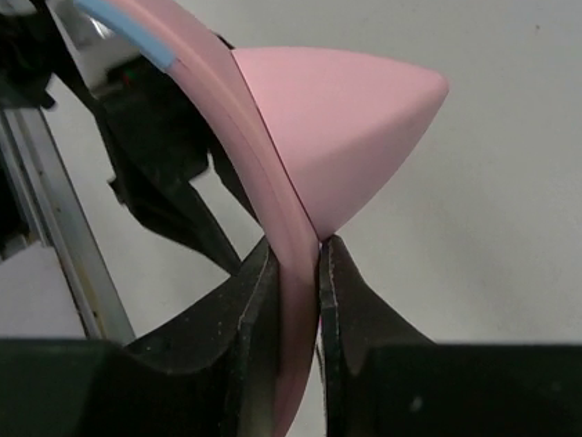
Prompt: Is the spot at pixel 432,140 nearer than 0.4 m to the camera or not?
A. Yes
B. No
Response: B.

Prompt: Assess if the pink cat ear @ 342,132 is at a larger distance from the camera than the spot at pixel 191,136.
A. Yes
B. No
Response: B.

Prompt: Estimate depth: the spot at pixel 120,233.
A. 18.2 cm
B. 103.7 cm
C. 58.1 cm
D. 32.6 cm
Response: C.

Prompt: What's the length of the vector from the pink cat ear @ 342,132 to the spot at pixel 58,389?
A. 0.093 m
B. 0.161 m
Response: A.

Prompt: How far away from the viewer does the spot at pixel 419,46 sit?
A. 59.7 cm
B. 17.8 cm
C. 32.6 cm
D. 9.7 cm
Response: A.

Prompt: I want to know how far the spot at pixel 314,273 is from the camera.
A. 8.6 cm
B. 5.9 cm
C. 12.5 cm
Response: C.

